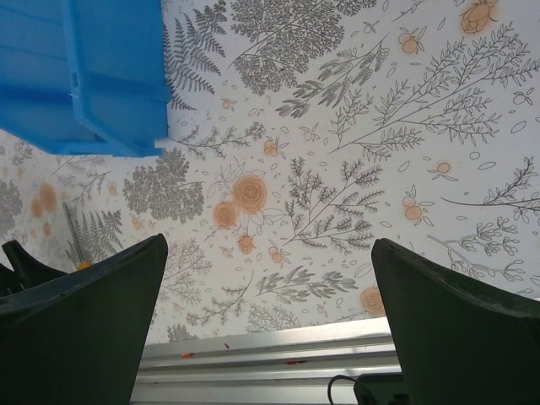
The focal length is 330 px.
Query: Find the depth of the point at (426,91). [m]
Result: 0.253 metres
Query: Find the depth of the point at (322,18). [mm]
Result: 279 millimetres
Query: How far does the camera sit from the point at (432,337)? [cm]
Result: 9.5 centimetres
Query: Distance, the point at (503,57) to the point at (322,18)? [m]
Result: 0.139 metres
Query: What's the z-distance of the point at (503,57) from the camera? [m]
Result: 0.228 metres
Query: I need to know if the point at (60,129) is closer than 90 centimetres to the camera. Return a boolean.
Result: True
